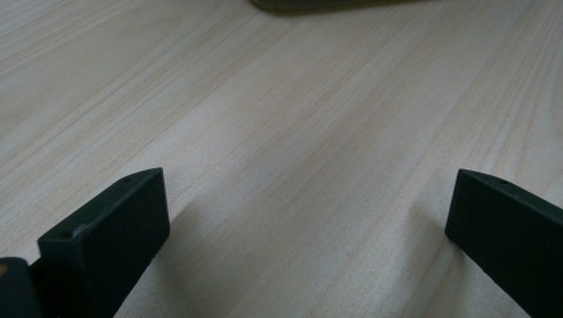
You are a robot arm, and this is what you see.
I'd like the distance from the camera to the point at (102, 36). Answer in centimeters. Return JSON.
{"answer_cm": 13.8}
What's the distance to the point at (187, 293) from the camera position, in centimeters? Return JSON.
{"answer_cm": 8.9}
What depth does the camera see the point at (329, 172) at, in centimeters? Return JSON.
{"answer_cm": 10.7}
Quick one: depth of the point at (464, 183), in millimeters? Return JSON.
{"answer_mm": 78}
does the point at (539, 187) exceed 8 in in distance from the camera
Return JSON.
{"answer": false}
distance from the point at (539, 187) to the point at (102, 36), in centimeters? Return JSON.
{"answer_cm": 19.7}
